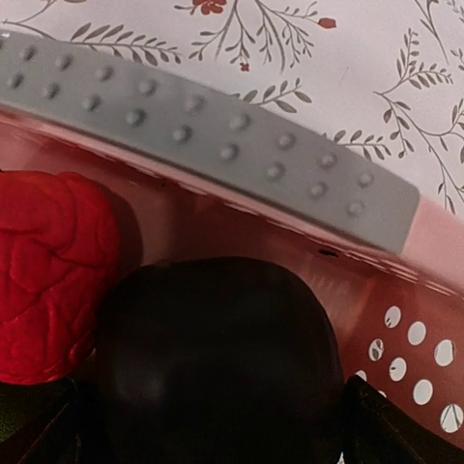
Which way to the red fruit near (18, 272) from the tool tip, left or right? left
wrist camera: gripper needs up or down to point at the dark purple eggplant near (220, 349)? up
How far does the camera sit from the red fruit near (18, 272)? 6.4 cm
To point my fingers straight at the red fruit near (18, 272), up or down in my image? up
